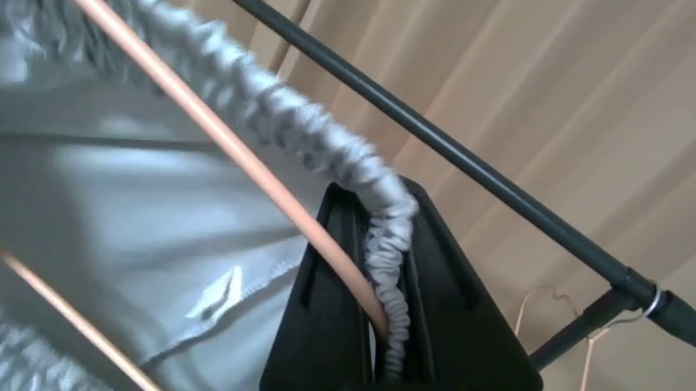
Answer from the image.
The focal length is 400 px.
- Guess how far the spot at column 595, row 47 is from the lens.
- The spot at column 595, row 47 has a depth from the camera of 495 millimeters.
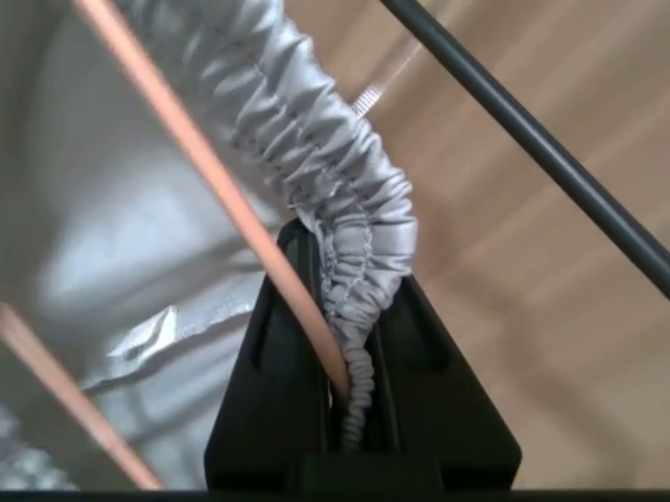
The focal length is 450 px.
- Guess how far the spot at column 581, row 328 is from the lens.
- The spot at column 581, row 328 has a depth from the camera of 573 millimeters.
